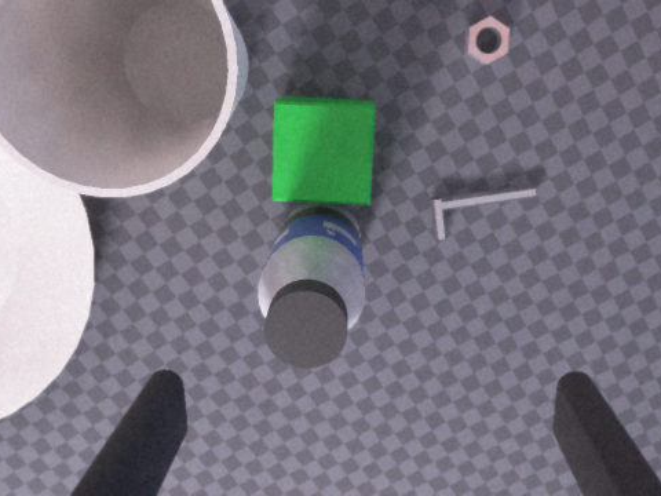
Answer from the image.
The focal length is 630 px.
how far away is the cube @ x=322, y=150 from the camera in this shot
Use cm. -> 28.2 cm
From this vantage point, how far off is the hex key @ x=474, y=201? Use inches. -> 12.8 in
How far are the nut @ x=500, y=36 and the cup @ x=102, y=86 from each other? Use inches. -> 7.4 in
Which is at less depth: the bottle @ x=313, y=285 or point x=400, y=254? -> The bottle @ x=313, y=285
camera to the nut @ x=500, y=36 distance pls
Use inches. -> 11.8 in
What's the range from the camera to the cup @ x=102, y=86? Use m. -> 0.291 m
